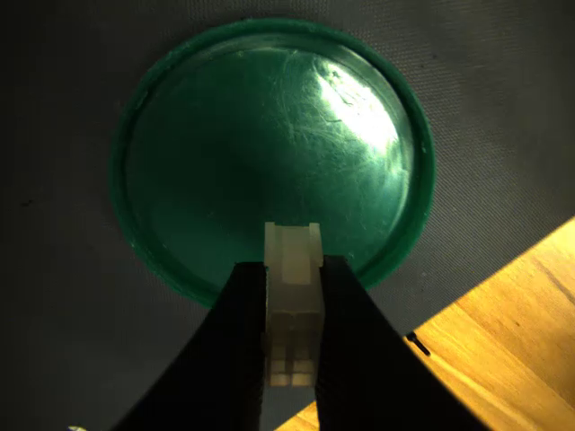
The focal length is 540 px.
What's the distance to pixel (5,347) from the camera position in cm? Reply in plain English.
I'd estimate 20 centimetres.
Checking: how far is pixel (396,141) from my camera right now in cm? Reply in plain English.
Estimated at 17 centimetres.
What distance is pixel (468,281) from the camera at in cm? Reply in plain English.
Approximately 20 centimetres.
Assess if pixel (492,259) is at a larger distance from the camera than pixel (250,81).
yes
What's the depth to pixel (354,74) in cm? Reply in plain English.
I'd estimate 16 centimetres.
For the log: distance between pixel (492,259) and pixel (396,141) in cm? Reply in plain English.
Somewhere around 6 centimetres.
